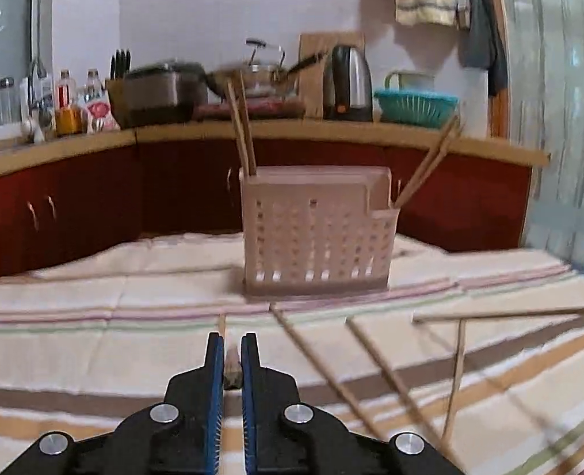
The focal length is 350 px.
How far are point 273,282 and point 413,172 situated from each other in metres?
0.53

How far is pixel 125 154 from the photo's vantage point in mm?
946

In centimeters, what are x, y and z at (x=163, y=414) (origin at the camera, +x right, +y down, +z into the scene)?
(-2.8, 4.1, 7.0)

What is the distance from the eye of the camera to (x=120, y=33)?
147.1cm

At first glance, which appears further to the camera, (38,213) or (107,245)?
(107,245)

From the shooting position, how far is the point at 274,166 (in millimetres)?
885

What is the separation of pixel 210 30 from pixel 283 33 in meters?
0.34

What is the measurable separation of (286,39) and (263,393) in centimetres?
147.0

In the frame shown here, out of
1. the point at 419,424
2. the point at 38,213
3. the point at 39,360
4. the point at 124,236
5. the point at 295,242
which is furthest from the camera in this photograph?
the point at 124,236

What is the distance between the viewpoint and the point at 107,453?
55 mm

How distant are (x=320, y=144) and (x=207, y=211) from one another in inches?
14.94

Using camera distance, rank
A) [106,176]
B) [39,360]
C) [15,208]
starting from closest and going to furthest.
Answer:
[39,360] < [15,208] < [106,176]

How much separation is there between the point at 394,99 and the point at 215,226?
2.206 ft

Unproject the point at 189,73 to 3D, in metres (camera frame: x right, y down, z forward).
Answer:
(-0.335, -0.577, 1.105)

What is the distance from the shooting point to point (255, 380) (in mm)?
93

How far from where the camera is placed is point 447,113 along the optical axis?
99.2cm

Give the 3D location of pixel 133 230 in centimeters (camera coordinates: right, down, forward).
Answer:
(-48.6, -2.7, 102.0)

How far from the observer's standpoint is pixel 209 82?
3.475 feet

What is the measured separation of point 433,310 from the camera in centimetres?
40.1

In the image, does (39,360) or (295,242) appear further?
(295,242)

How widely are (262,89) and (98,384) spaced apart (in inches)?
39.15

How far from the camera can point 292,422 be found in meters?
0.07

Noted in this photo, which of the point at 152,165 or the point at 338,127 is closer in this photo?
the point at 338,127
